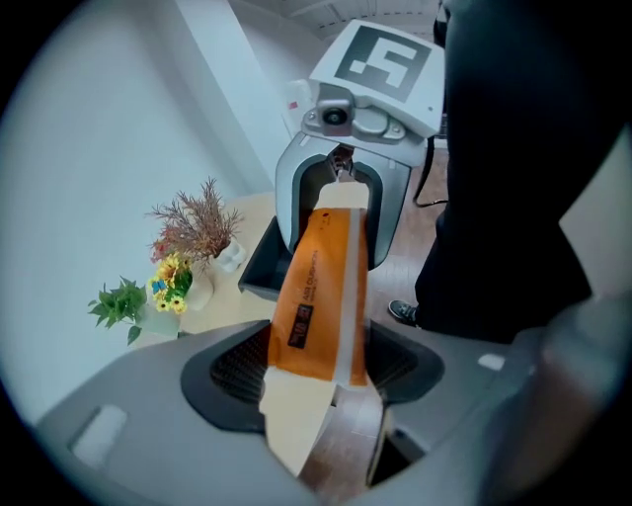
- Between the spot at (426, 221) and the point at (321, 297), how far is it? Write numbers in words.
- one thousand five hundred twenty-eight millimetres
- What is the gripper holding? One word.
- Package
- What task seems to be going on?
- Handling or passing a package between grippers
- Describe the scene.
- Two robot grippers meet around an orange package with a pale strip along one side, in a room with white walls and a wood-look floor. On the left, a light-coloured table holds potted plants, flowers and a dark bin or box. A person in dark trousers stands on the right.
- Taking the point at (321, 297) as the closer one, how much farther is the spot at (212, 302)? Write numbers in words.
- three hundred eight millimetres
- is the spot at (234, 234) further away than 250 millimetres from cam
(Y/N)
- Y
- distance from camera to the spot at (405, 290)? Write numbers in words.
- nine hundred fifty-eight millimetres
